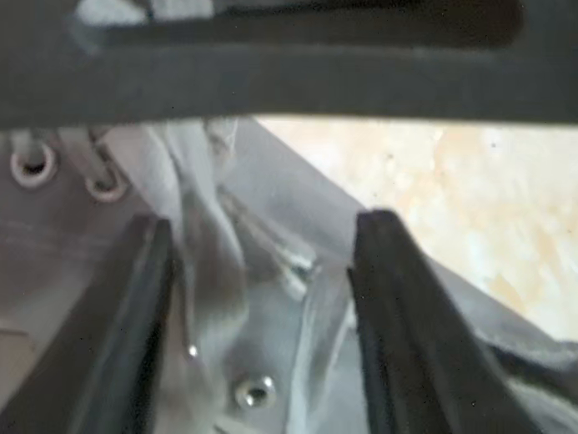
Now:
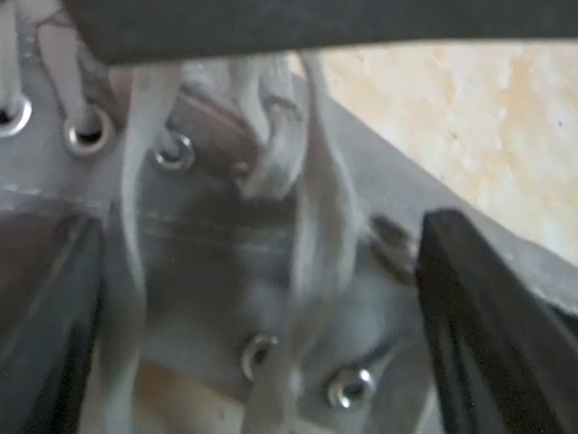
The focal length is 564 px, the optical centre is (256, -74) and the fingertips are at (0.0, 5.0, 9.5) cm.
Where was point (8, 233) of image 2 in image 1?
out of view
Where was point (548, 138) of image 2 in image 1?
[480, 158]
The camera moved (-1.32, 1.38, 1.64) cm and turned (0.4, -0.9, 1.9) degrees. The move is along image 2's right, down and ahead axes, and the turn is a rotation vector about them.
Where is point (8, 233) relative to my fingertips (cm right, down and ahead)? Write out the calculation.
In image 1: out of view, so can't triangulate
Depth by eye ≈ 9.8 cm
Right of the camera ≈ -4.4 cm
Down from the camera ≈ 5.0 cm
From the fingertips = (right, down, depth) − fingertips = (-4.4, 5.0, 9.8) − (0.0, 5.0, 9.5) = (-4.4, 0.0, 0.3) cm
Would the fingertips close on that exact spot? maybe
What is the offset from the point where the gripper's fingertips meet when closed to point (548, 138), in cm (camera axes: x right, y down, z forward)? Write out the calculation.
In image 1: (480, 158)
Lens distortion: small
Corrected for the turn = (480, 158) rotated by (-0.4, 0.9, -1.9) degrees = (499, 156)
Shift in x = 499 − 548 = -49 px
Pixels from centre = 499 − 256 = 243 px
Depth = (focal length × move right − pixels from centre × move ahead) ÷ shift = (564 × (-1.32) − 243 × 1.64) ÷ (-49) = (-744.48 − 398.52) ÷ (-49) = -1143 ÷ (-49) = 23.3 cm
Right of the camera ≈ 12.1 cm
Down from the camera ≈ 8.2 cm
From the fingertips = (right, down, depth) − fingertips = (12.1, 8.2, 23.3) − (0.0, 5.0, 9.5) = (12.1, 3.2, 13.8) cm
Would the fingertips close on that exact spot? no
